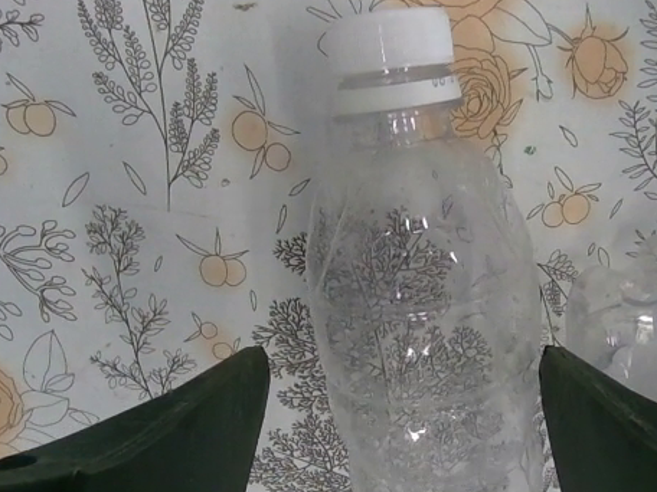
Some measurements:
In a top-to-bottom list of what's in the photo, would the white cap seen at [389, 39] be placed ahead of the bottle seen at [422, 276]?
1) yes
2) no
-> 1)
If a level laser beam moves upward across the image from its bottom, which of the bottle seen at [422, 276] or the white cap seen at [389, 39] does it cross first?
1) the bottle
2) the white cap
-> 1)
